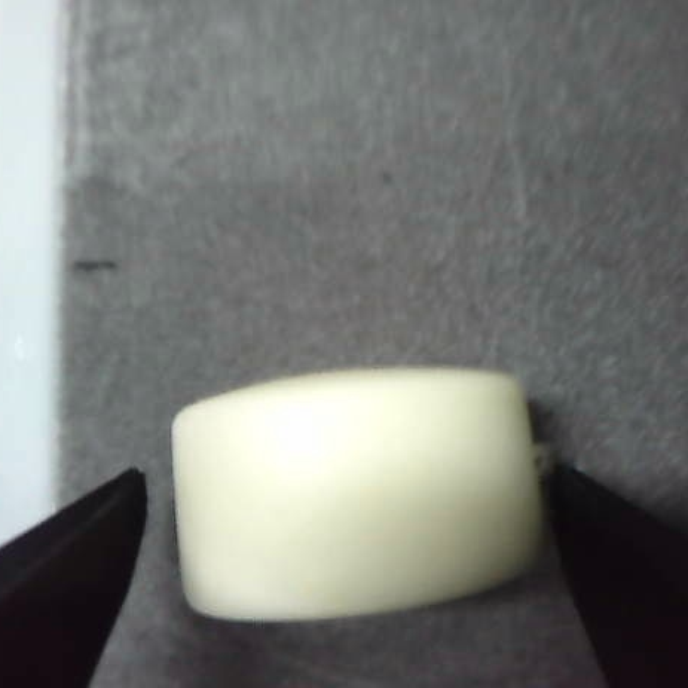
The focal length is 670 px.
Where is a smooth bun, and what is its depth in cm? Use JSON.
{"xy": [358, 489], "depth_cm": 9.4}
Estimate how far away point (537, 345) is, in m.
0.14
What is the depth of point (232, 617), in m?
0.10
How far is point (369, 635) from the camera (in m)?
0.13
